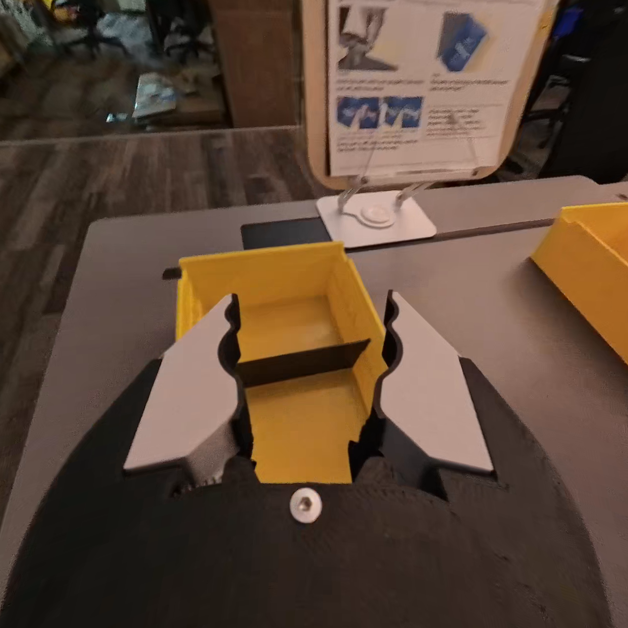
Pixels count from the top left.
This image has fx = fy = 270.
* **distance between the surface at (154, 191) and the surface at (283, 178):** 871 mm
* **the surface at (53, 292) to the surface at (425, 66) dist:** 1676 mm
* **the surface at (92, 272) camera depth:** 438 mm
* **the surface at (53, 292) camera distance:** 1285 mm
